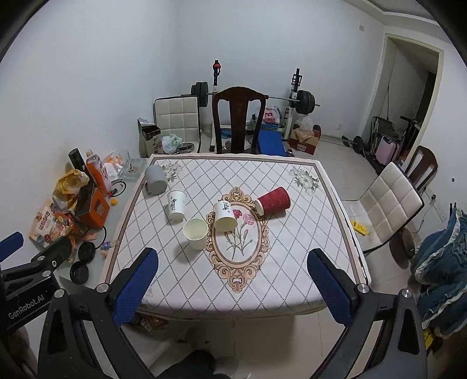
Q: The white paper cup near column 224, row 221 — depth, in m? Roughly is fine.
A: About 0.57 m.
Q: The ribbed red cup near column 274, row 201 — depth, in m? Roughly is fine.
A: About 0.61 m.
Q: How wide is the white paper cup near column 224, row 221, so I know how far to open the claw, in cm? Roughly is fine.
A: About 6 cm, judging by the image.
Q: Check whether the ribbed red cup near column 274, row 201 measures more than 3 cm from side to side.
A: Yes
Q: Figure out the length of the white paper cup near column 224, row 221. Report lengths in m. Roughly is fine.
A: around 0.10 m
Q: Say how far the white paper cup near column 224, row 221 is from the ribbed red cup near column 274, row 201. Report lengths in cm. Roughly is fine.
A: About 19 cm, straight-line.
